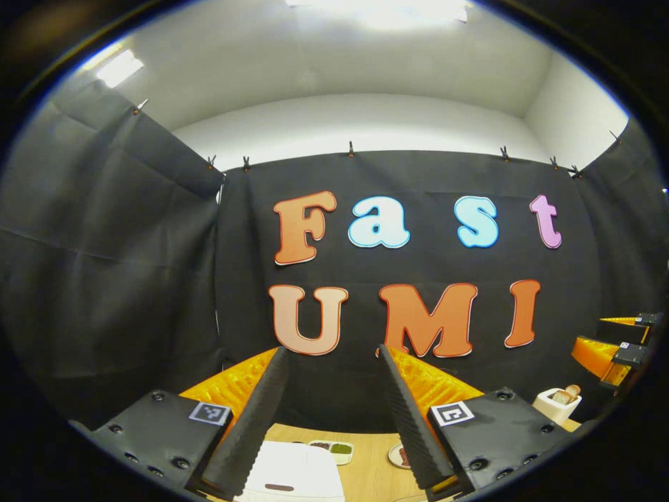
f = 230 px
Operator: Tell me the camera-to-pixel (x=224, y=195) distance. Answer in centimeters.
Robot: 118.4 centimeters.
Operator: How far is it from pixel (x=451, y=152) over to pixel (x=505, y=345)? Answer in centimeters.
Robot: 100.0 centimeters.
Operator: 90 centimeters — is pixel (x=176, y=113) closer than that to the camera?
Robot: No.
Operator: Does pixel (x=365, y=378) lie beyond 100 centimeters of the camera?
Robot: No.
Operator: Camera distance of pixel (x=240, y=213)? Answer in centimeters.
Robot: 112.2 centimeters.
